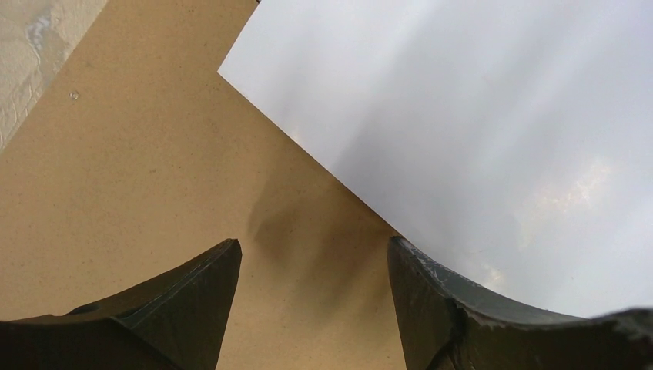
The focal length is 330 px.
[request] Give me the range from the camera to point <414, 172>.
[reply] Approx. 148 mm
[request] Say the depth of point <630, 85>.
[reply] Approx. 133 mm
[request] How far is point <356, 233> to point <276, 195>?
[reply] Approx. 42 mm
